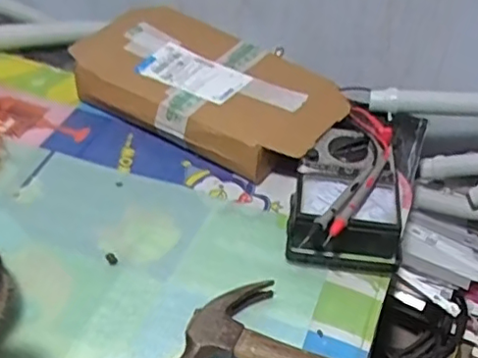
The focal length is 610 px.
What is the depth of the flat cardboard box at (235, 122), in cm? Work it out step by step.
Edges: (88, 36), (315, 144)
Real span ≈ 31.4 cm
Apparent span = sqrt((315 - 88)^2 + (144 - 36)^2) = 251 px
Distance from the camera = focal length * real span / apparent span = 610 * 31.4 / 251 = 76.3 cm
